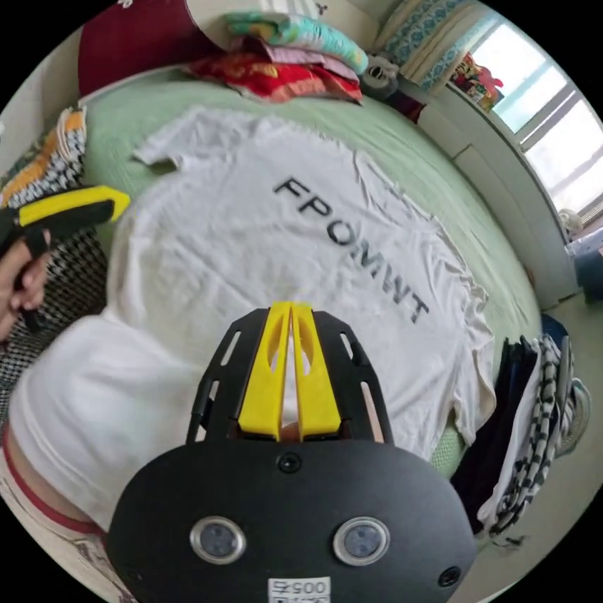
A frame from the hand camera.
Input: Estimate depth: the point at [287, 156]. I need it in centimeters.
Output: 28.6 cm.
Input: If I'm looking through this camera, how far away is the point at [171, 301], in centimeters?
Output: Somewhere near 18.8 cm.
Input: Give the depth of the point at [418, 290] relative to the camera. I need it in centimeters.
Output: 28.7 cm or so.
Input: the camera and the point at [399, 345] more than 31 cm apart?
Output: No
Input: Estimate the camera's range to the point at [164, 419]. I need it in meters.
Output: 0.148 m, roughly.
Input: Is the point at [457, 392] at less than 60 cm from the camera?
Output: Yes
